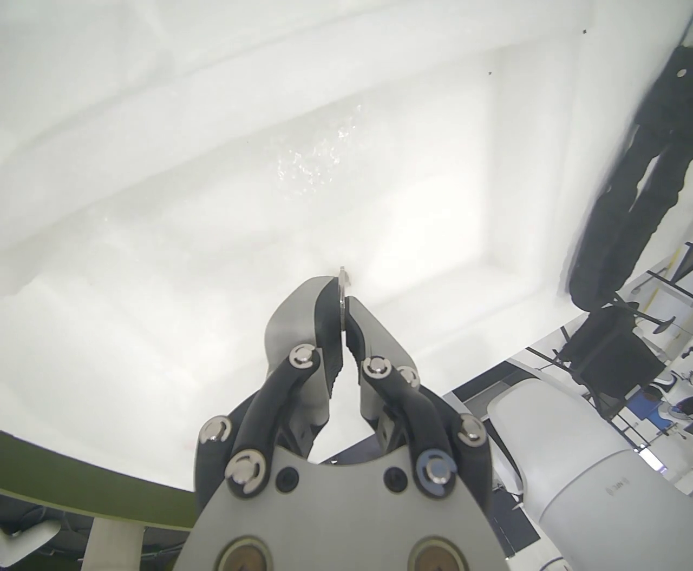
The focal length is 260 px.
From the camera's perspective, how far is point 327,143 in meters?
0.11

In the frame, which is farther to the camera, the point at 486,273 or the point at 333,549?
the point at 486,273

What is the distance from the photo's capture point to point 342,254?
5.95 inches

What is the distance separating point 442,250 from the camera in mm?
171

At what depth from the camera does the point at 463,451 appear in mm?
67

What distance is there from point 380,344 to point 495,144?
0.13 metres

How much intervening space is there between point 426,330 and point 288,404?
0.11 meters

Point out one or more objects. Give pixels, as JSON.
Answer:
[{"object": "thin silver metal key", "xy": [342, 286]}]

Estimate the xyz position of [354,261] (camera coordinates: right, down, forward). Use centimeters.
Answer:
(0.8, -2.1, 15.7)

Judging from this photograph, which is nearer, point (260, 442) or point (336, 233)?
point (260, 442)

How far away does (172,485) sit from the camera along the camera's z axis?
26.7 cm

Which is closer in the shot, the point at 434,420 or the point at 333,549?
the point at 333,549

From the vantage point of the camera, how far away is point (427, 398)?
0.259 feet

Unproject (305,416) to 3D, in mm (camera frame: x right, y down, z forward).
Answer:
(-13, 43, 91)

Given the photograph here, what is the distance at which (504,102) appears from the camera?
126mm

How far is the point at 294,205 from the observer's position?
0.13 meters

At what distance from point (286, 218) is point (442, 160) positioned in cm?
8.8

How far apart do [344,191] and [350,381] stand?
18.5 cm
